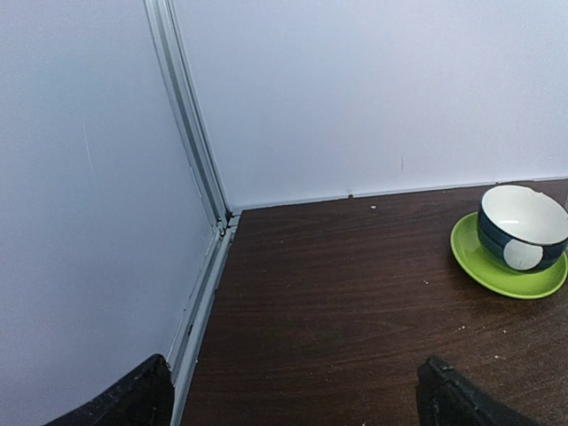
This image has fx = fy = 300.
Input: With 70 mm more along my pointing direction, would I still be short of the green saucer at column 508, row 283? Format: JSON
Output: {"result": true}
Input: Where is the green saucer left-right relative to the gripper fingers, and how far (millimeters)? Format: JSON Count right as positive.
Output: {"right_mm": 226}
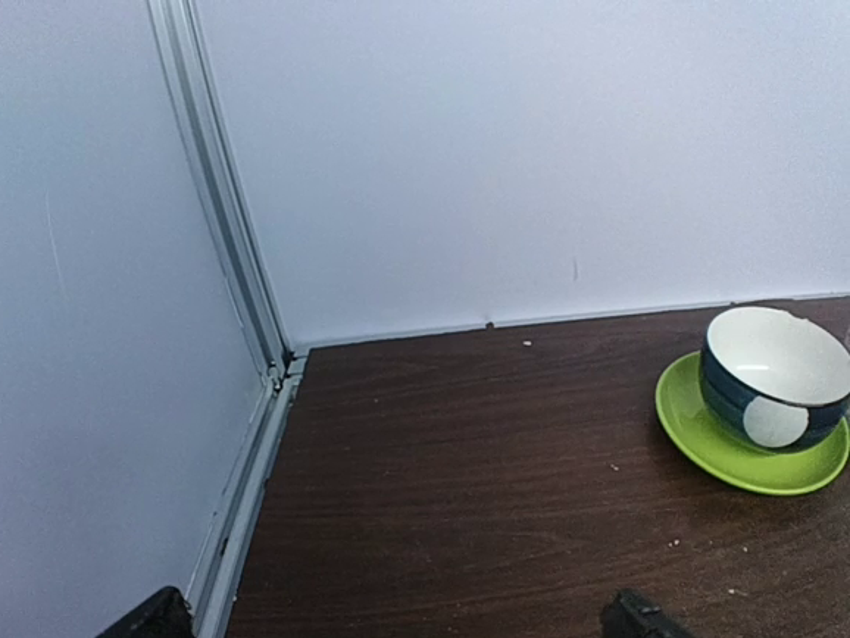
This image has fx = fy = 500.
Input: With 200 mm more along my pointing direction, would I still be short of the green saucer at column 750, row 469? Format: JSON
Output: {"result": false}
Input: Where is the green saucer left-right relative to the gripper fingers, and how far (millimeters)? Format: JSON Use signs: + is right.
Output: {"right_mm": 224}
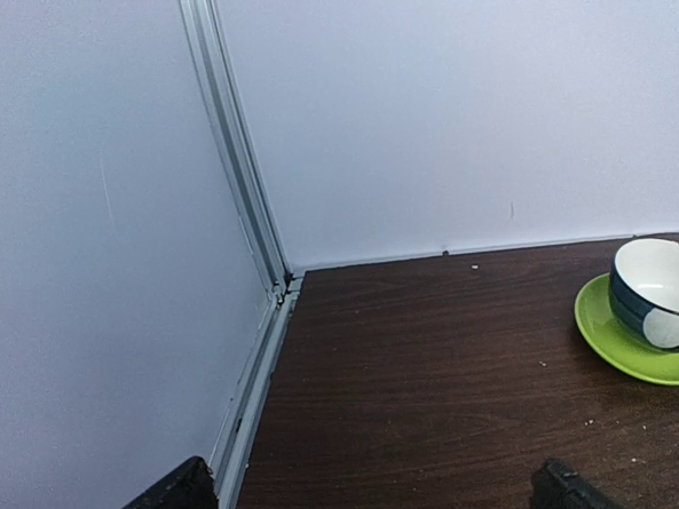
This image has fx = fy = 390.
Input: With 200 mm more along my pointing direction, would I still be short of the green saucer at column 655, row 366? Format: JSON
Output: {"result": false}
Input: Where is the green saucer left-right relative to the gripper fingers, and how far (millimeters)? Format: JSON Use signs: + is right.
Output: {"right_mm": 229}
